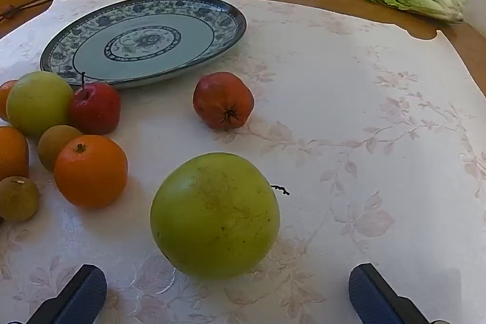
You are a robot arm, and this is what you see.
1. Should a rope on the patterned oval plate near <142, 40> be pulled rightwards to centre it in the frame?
yes
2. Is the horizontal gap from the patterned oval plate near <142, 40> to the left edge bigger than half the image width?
no
